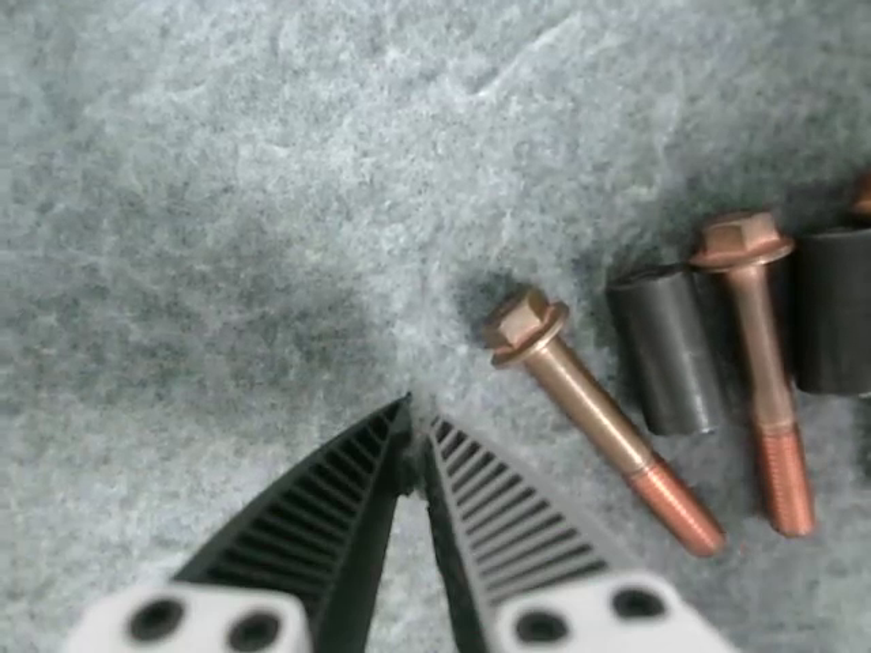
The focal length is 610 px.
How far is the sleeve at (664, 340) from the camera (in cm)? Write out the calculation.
Physical span ~ 3.6 cm
Edge pixels: (647, 268), (686, 434)
Span in the image = sqrt((686 - 647)**2 + (434 - 268)**2) = 171 px
Depth = focal length * physical span / span in the image = 610 * 3.6 / 171 = 12.8 cm
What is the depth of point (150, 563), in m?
0.15
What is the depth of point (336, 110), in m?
0.14
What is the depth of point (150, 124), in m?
0.14
